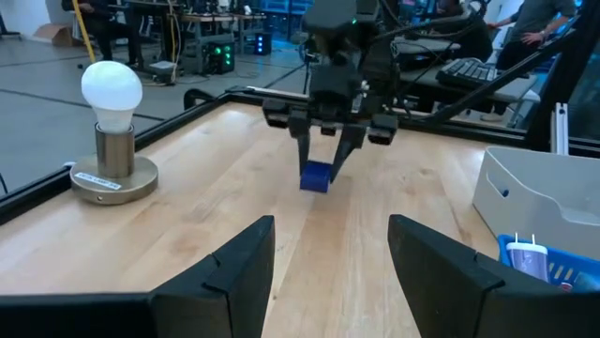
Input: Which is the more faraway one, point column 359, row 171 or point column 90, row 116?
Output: point column 90, row 116
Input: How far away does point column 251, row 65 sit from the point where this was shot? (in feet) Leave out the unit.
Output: 16.6
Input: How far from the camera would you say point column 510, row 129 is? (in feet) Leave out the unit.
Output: 2.4
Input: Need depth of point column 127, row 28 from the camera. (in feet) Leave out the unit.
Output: 13.6
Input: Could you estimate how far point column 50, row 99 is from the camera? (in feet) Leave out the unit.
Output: 10.4
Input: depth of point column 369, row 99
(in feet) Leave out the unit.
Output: 2.4
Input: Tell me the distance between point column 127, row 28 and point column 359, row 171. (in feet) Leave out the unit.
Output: 15.9
